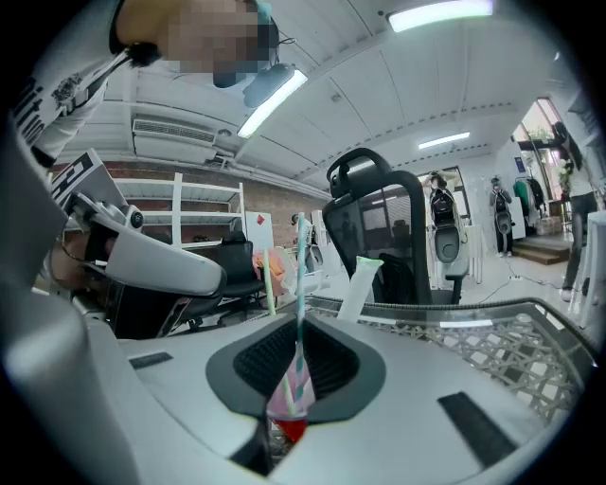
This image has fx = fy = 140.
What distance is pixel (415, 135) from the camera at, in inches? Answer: Approximately 83.6 inches
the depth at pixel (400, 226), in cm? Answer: Approximately 38.8 centimetres
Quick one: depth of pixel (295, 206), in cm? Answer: Approximately 384.0 centimetres
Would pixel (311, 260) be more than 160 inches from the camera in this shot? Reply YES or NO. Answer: NO
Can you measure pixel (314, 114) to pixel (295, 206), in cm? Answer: Approximately 235.0 centimetres
